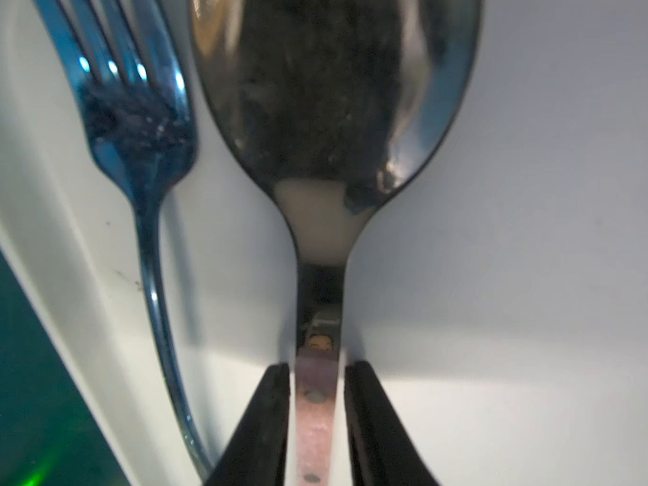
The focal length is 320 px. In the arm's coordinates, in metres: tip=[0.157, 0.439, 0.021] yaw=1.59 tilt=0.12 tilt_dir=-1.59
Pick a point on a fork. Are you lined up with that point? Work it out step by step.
Fork: at (132, 94)
Spot straight below the gripper: (325, 398)
Gap right in the picture ≈ -0.041 m
Gap up in the picture ≈ 0.079 m
Picture right, in the arm's axes = (cos(yaw), sin(yaw)) = (cos(1.59), sin(1.59)) = (-0.019, 1.000)
Picture up, in the arm's axes = (-sin(yaw), cos(yaw)) = (-1.000, -0.019)
Move = gap right × picture right + gap up × picture up = -0.041 × (-0.019, 1.000) + 0.079 × (-1.000, -0.019) = (-0.078, -0.043) m
Goal = tip + move = (0.157, 0.439) + (-0.078, -0.043) = (0.079, 0.396) m
Distance to move = √((-0.078)² + (-0.043)²) = 0.089 m
Lined up (within 0.02 m)? 0.089 ≥ 0.02, so no
